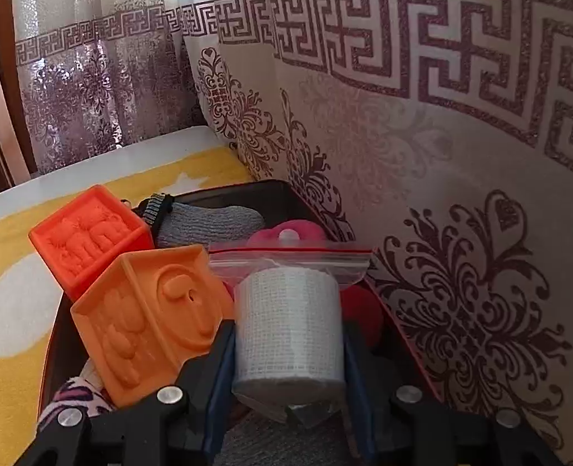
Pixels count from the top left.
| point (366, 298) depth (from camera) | 15.7 centimeters |
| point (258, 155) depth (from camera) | 35.3 centimeters |
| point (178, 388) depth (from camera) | 7.9 centimeters |
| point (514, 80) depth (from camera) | 8.0 centimeters |
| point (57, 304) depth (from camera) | 25.3 centimeters |
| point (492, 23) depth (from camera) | 7.7 centimeters |
